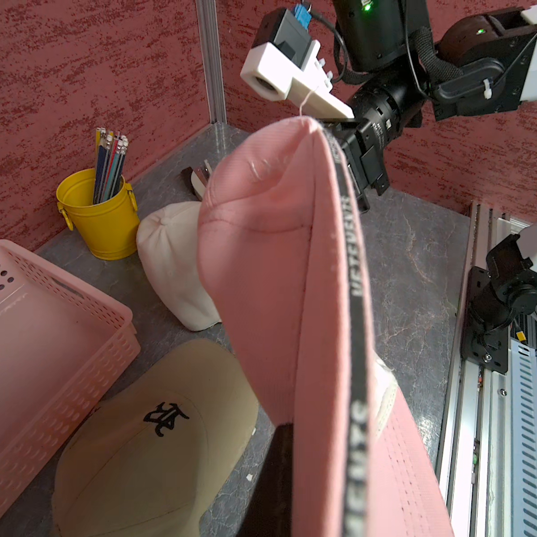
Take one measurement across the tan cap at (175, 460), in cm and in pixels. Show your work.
Physical size ≈ 16.7 cm
Endpoints: (91, 415), (222, 485)
Apparent size = √((222 − 91)² + (485 − 415)²) = 149 px
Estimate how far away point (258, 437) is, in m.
0.395
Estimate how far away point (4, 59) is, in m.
0.422
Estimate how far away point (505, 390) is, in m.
0.465
